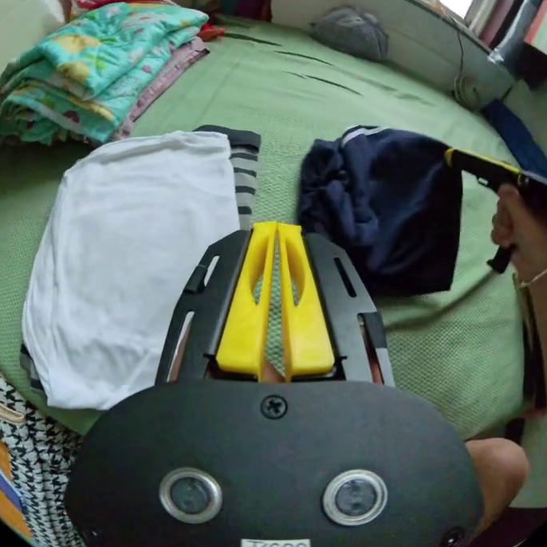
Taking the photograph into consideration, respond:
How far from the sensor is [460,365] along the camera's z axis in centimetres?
31.0

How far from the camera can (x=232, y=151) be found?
0.345 meters

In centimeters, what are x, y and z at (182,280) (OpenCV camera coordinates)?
(-11.3, 1.0, 26.5)

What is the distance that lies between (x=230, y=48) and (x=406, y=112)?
0.751 meters

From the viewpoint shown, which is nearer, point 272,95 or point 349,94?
point 272,95

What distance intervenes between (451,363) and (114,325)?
527 mm

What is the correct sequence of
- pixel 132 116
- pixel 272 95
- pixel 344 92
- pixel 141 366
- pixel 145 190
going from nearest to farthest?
pixel 141 366 < pixel 145 190 < pixel 132 116 < pixel 272 95 < pixel 344 92

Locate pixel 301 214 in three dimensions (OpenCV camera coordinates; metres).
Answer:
(0.043, -0.089, 0.329)

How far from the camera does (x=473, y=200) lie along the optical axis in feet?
1.499

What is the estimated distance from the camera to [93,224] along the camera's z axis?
251 mm

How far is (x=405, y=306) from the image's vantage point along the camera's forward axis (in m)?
0.323

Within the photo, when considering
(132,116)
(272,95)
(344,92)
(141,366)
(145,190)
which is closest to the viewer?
(141,366)

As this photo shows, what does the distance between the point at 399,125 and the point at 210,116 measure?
56.9cm

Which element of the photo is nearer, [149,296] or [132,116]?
[149,296]

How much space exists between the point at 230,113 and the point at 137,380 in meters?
0.538

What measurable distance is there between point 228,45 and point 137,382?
1.111m

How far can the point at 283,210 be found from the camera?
33.9 cm

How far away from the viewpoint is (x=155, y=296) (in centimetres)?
25.6

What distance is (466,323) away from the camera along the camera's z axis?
33.5 centimetres

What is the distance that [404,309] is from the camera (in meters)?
0.321

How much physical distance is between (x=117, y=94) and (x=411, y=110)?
0.970m

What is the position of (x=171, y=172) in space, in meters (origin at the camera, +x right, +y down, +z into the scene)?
(-0.162, -0.152, 0.303)

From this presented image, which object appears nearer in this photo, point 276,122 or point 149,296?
point 149,296
